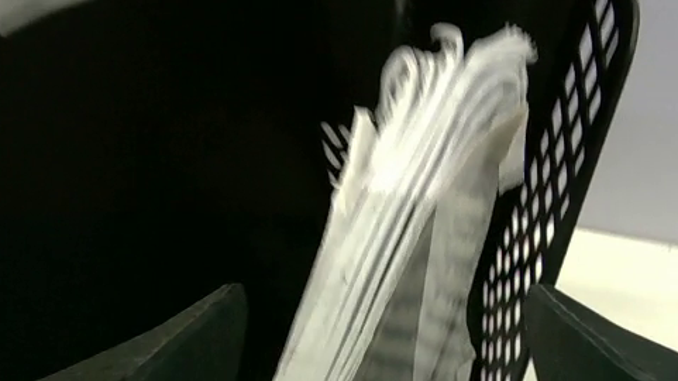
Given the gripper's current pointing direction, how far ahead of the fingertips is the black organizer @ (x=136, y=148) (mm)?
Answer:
64
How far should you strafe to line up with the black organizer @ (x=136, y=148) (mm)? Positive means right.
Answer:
-86
